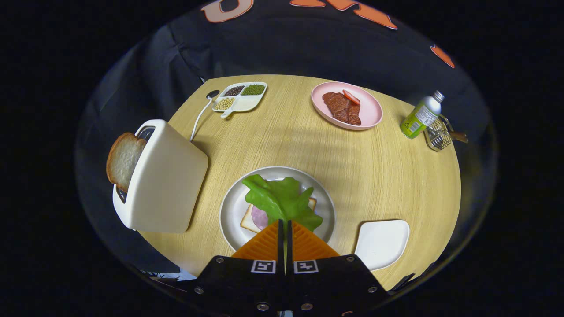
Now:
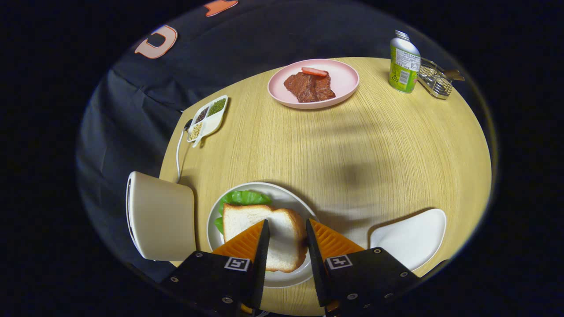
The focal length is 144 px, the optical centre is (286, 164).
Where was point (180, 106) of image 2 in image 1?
[203, 74]
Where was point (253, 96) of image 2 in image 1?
[291, 95]
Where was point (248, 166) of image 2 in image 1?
[278, 153]
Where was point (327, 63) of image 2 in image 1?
[362, 92]
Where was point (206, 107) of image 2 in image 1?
[240, 85]
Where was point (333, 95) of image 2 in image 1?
[359, 122]
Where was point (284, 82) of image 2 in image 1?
[323, 95]
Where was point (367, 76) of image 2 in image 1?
[386, 115]
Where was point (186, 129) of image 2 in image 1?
[211, 98]
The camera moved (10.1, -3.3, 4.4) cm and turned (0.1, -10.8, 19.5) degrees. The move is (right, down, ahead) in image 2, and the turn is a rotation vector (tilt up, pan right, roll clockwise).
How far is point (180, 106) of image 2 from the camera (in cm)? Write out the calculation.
Same point in image 1: (203, 74)
Lens distortion: too large to triangulate
Depth: about 68.2 cm
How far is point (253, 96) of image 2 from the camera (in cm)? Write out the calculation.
Same point in image 1: (291, 95)
Lens distortion: too large to triangulate
Depth: about 36.4 cm
